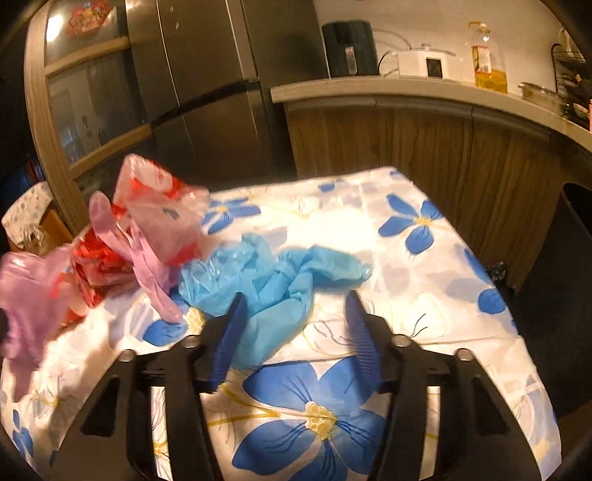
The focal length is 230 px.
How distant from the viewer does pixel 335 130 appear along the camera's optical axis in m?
0.674

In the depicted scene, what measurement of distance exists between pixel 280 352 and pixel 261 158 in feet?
2.311

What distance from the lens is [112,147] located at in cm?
79.8

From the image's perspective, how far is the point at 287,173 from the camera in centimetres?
84.0

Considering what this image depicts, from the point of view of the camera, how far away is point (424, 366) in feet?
0.197

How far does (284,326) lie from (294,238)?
11.5 centimetres

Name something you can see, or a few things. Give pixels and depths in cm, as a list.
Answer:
- blue plastic bag (281, 274): 14.7 cm
- flowered tablecloth (426, 281): 16.2 cm

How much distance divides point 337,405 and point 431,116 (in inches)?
27.30

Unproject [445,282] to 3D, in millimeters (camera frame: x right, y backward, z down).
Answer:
(123, -156, 33)

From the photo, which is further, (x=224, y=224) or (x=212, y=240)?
(x=224, y=224)

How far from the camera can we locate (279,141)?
2.483 ft

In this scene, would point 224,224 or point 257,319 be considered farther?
point 224,224

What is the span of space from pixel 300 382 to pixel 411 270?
5.06 inches

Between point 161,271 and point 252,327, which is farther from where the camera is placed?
point 161,271

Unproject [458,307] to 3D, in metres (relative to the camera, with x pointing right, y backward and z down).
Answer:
(0.123, -0.134, 0.049)

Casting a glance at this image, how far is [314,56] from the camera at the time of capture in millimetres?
811

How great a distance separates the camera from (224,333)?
0.282ft

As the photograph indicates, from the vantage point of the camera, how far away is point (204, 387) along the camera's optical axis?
2.45 inches
